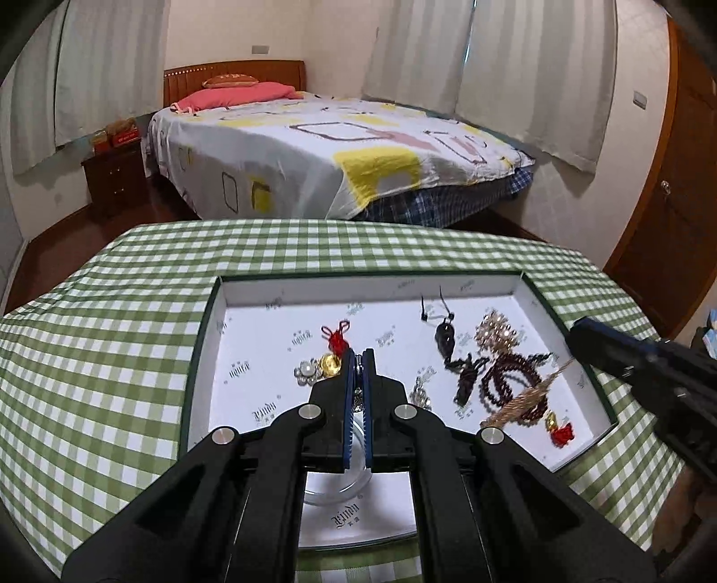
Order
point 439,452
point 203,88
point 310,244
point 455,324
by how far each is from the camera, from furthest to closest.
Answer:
point 203,88
point 310,244
point 455,324
point 439,452

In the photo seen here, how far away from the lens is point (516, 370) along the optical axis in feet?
0.719

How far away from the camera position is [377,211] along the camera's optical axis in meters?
0.502

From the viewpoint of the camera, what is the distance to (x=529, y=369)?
0.686 feet

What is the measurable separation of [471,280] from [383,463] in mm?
247

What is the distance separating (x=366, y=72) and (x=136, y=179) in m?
1.820

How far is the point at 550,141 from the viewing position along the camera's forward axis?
108.6 centimetres

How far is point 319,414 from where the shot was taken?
0.077 m

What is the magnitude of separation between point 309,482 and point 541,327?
0.269 meters

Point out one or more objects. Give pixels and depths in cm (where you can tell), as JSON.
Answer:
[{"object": "gold coin charm", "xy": [330, 362], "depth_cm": 20.6}, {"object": "dark red bead bracelet", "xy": [509, 381]}, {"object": "pearl brooch", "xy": [308, 370], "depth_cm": 19.9}, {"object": "green-and-white checked tablecloth", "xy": [90, 359]}, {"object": "clear glass bangle", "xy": [359, 467]}, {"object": "black pendant", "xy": [445, 337], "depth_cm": 23.0}]

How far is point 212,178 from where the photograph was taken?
72.1 cm

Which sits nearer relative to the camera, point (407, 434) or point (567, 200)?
point (407, 434)

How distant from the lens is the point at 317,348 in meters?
0.222

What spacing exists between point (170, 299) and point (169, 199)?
1743 mm

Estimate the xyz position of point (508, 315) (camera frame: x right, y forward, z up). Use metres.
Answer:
(0.166, 0.275, -0.028)

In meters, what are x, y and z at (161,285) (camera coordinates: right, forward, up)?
(-0.232, 0.267, 0.005)

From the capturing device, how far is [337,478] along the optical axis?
0.143 m

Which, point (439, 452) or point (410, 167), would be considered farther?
point (410, 167)
